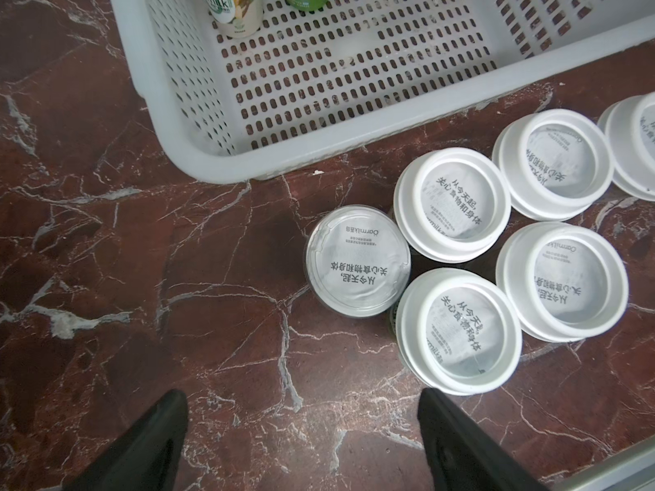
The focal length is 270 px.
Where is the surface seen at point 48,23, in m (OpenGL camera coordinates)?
(-0.280, 0.209, -0.248)

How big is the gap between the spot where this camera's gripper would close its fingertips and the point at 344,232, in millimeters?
115

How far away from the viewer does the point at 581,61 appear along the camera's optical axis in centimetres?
17.6

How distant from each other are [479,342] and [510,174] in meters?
0.11

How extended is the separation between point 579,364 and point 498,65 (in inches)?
10.60

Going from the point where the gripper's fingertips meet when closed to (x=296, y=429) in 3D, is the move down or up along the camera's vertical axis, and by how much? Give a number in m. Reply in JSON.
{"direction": "down", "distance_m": 0.090}

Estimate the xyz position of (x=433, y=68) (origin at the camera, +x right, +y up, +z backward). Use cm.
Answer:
(10.2, 16.3, -28.1)

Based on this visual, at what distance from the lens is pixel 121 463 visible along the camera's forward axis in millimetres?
59

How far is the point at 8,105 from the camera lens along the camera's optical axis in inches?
9.13

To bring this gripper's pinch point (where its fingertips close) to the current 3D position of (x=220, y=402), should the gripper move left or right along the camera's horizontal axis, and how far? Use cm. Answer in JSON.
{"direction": "left", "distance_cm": 7.9}

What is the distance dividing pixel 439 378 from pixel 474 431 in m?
0.09

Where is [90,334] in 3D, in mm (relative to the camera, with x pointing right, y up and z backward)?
(-199, -70, -213)

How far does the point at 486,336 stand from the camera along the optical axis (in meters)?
0.18

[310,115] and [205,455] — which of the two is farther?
[310,115]

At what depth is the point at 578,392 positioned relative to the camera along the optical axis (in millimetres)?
255

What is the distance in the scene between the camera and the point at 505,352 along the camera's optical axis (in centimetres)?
17.4

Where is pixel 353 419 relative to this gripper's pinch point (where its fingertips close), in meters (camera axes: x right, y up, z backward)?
(0.029, -0.083, -0.134)

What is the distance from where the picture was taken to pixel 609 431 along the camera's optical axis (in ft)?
0.83

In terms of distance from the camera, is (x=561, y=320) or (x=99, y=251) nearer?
(x=561, y=320)

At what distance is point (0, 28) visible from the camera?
242 millimetres

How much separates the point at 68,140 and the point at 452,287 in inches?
13.46

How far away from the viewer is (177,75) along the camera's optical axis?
16.5cm

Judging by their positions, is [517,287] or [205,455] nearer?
[517,287]

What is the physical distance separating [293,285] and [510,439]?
0.21 meters

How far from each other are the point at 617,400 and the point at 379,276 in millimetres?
242
